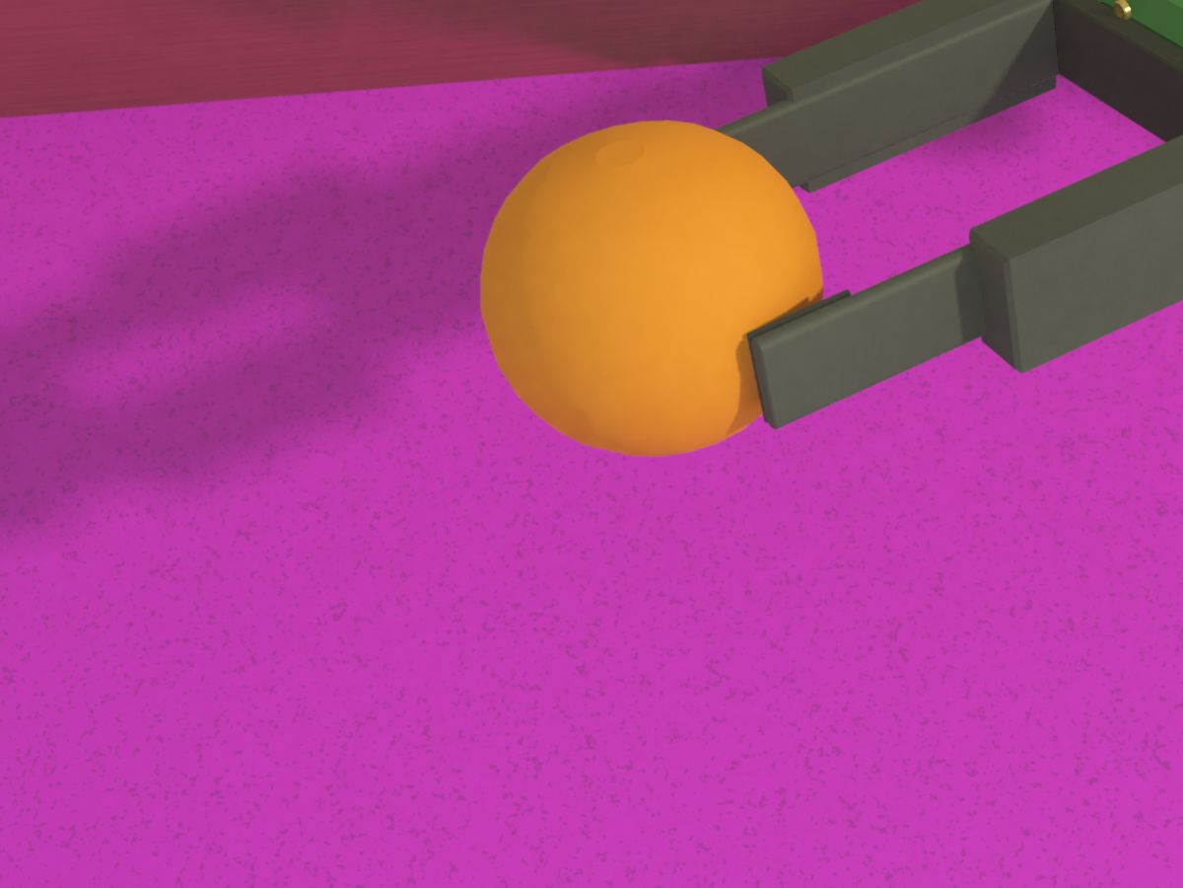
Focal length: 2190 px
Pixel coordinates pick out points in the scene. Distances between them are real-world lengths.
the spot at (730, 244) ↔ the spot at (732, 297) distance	1 cm.
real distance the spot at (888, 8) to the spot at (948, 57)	29 cm.
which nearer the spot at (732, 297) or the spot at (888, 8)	The spot at (732, 297).
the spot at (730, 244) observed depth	42 cm.
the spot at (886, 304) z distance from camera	43 cm.
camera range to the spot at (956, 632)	69 cm.
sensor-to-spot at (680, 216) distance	42 cm.
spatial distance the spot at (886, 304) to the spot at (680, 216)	4 cm.
